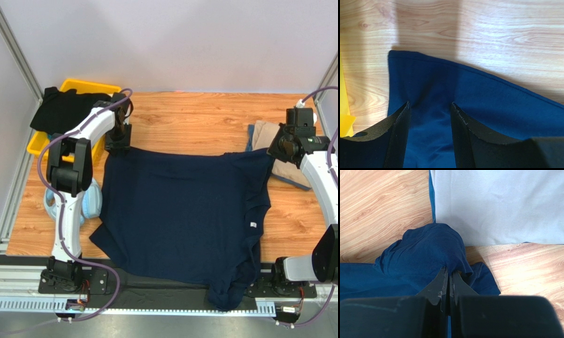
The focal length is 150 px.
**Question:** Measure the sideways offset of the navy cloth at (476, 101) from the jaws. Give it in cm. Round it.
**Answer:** 4cm to the right

